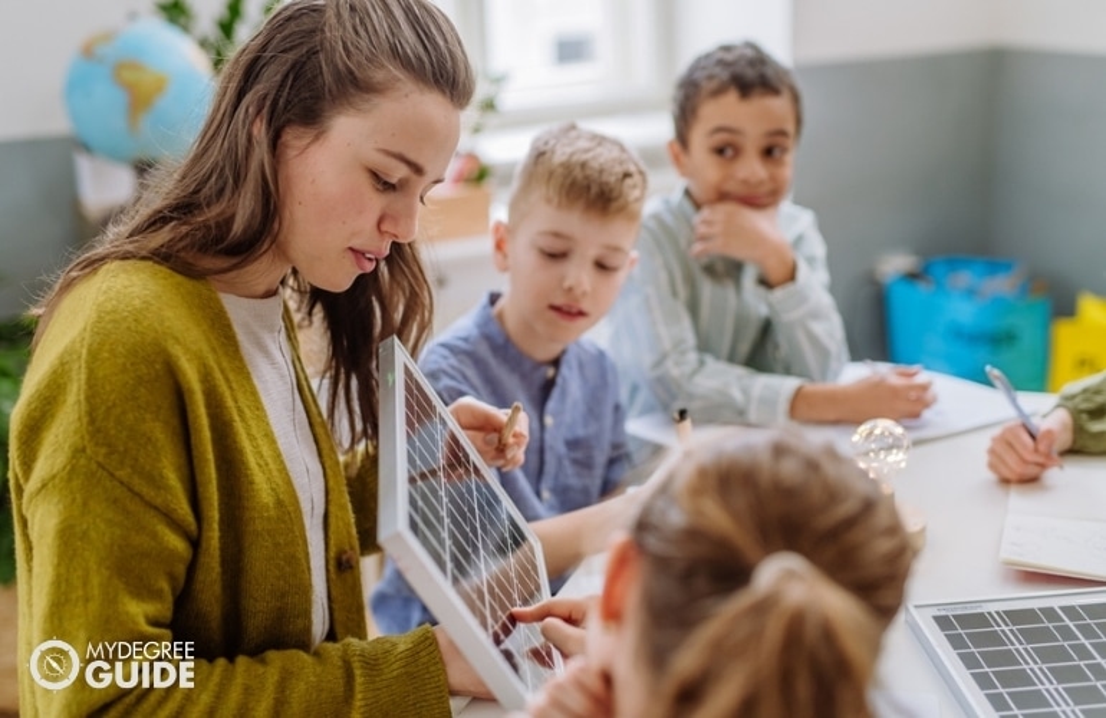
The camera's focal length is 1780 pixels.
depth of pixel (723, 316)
3.00 m
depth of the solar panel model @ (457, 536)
1.84 m
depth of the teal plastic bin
4.05 m
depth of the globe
3.14 m
